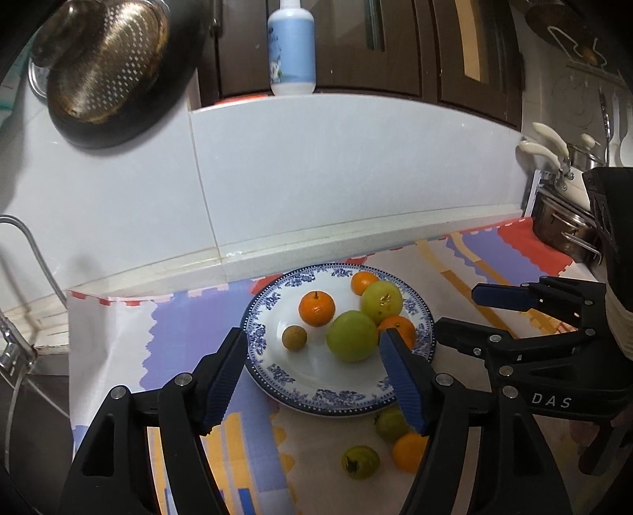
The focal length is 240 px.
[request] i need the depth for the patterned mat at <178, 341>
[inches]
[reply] 10.3 in
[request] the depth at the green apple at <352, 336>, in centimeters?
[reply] 21.3 cm
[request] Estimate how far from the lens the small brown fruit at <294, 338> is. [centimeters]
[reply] 24.2 cm
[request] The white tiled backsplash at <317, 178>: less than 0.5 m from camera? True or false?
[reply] true
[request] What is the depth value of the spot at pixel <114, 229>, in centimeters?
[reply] 25.3 cm
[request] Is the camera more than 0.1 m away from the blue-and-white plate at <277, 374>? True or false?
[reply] true
